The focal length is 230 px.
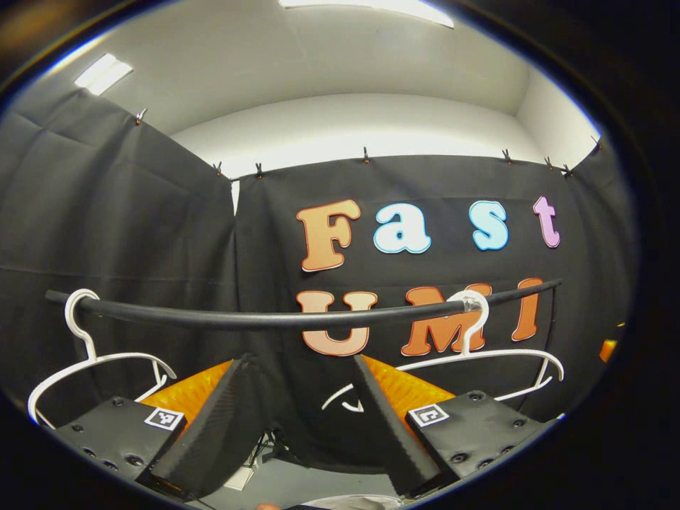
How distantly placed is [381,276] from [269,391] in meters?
0.80

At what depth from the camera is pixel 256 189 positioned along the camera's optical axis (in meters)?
1.14

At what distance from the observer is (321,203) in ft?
3.33

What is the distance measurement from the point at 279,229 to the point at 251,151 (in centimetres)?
76.8

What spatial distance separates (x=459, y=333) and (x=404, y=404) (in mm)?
859

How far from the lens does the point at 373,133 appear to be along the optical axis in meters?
1.11

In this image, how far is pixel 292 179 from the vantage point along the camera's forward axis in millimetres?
1095

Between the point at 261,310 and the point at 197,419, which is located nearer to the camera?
the point at 197,419

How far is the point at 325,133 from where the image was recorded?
118.6 cm

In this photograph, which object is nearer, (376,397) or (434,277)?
(376,397)

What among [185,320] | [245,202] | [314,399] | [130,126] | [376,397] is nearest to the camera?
[376,397]

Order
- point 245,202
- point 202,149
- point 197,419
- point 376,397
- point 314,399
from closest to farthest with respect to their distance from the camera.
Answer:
point 197,419
point 376,397
point 314,399
point 245,202
point 202,149

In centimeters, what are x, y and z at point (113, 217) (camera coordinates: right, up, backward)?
(-68.7, 14.4, -42.7)

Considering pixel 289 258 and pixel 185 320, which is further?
pixel 289 258

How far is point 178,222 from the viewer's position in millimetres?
719

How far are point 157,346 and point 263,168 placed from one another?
3.890 ft

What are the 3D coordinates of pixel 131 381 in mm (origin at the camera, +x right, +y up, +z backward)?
(-573, -430, -337)

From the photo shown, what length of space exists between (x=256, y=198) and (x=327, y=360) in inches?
38.78

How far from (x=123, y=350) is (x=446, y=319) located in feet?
3.60

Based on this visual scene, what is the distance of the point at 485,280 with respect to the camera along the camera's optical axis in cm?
74.4

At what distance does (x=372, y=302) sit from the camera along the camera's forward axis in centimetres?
85.0

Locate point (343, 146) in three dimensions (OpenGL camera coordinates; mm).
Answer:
(48, 667, -1116)

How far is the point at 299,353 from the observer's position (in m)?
0.91
